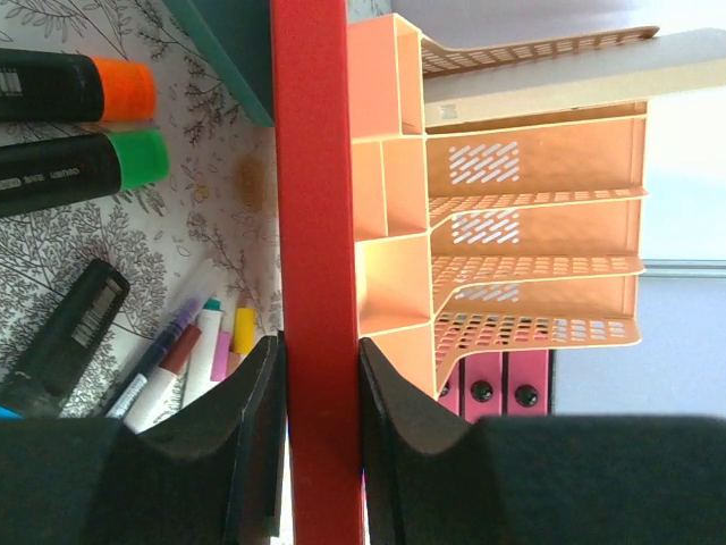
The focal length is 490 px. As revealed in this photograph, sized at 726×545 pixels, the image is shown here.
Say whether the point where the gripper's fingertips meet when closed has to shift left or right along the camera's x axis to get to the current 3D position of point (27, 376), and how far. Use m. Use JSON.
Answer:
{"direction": "left", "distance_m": 0.116}

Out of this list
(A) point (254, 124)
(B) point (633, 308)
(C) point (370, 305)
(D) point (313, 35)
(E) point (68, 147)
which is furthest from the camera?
(B) point (633, 308)

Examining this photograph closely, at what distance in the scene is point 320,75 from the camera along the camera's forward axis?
0.412 ft

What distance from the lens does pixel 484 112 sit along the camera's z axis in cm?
40.8

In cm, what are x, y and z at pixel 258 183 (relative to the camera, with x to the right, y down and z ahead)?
(-7.5, -6.3, 34.1)

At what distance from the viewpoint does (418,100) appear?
0.403 m

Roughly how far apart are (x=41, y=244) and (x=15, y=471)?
20.1 centimetres

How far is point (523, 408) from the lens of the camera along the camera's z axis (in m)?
0.677

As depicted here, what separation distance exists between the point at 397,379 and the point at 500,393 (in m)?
0.630

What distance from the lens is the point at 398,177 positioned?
0.426 metres

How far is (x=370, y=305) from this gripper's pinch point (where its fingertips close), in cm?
31.7

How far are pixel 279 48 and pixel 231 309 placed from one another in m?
0.219

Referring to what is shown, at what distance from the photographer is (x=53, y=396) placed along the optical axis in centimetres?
18.4

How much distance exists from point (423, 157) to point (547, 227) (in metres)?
0.288

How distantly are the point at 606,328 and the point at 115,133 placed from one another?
569 mm

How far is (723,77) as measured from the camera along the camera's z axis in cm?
34.6

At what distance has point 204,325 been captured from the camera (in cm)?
28.1

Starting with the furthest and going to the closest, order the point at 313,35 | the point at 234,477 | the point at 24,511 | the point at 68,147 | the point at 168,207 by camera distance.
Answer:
the point at 168,207 > the point at 68,147 > the point at 313,35 > the point at 234,477 > the point at 24,511

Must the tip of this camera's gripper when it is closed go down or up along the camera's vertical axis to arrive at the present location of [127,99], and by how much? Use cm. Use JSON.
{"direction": "up", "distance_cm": 10.0}

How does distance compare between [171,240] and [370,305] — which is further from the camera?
[370,305]

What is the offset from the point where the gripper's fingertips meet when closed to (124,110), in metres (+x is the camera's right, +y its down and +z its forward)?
(-0.097, -0.095, 0.069)

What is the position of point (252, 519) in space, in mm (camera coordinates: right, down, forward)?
(-17, 39, 75)

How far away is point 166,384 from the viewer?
0.817 ft

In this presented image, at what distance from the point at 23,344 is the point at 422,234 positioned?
30.4 cm

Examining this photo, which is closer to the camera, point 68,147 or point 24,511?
point 24,511

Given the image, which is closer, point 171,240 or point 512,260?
point 171,240

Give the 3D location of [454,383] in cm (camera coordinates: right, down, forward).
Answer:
(13.0, 15.9, 71.0)
